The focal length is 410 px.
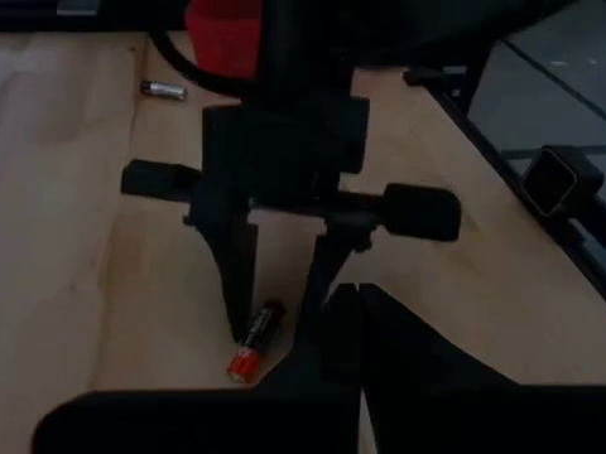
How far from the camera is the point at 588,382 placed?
0.760ft

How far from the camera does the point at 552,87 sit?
7.714ft

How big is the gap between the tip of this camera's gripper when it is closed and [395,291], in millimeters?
174

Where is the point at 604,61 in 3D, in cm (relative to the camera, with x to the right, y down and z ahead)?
(205.8, -113.6, 268.2)

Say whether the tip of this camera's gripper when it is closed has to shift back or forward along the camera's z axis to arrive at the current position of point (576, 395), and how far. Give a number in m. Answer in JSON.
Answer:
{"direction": "back", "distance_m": 0.075}

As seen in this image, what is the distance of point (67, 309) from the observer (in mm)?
255

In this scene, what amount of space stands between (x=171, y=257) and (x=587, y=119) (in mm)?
2503

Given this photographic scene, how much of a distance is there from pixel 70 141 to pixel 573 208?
43.5 cm

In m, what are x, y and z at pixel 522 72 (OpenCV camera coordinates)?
(1.363, -0.963, 2.473)

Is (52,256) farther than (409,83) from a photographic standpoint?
No

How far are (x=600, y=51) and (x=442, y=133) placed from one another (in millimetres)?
3312

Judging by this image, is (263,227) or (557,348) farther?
(263,227)

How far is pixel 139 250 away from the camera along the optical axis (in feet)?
0.958

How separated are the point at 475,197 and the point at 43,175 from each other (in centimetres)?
36.5

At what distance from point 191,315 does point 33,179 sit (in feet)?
0.648

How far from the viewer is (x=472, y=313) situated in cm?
26.4

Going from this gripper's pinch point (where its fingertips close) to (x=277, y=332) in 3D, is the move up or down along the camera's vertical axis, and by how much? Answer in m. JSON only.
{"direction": "down", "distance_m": 0.044}

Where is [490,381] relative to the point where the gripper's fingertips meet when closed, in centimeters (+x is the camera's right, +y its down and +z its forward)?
(1.1, 0.2, -5.3)

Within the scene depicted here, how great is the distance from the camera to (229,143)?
0.177m

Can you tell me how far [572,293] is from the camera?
0.916ft

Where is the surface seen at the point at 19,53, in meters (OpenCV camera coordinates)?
(-0.338, -0.207, 0.502)

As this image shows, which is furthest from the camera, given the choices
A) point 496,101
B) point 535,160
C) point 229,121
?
point 496,101

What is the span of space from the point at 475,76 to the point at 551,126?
1670 mm

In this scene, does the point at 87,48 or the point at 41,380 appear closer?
the point at 41,380

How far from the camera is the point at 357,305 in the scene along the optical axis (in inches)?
3.43

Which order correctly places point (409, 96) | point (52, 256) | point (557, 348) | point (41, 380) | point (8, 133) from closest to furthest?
point (41, 380), point (557, 348), point (52, 256), point (8, 133), point (409, 96)

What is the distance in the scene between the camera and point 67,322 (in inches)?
9.83
